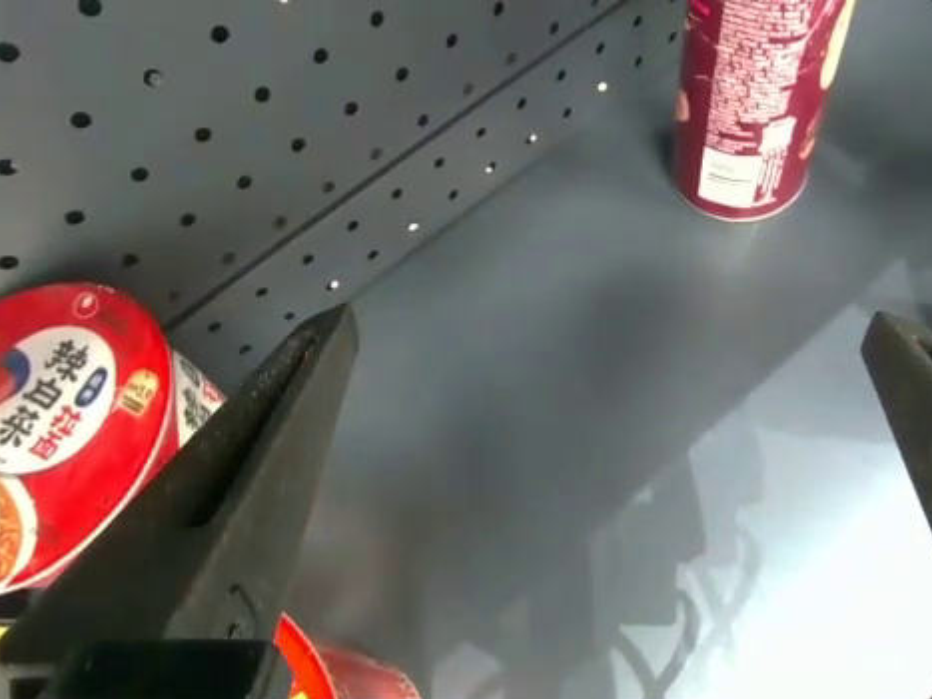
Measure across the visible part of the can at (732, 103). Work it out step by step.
Physical size ≈ 6.0 cm
Endpoints: (676, 97), (823, 114)
Apparent size = √((823 - 676)² + (114 - 97)²) = 148 px
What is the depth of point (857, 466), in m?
0.260
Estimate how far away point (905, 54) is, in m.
0.347
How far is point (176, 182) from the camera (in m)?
0.228
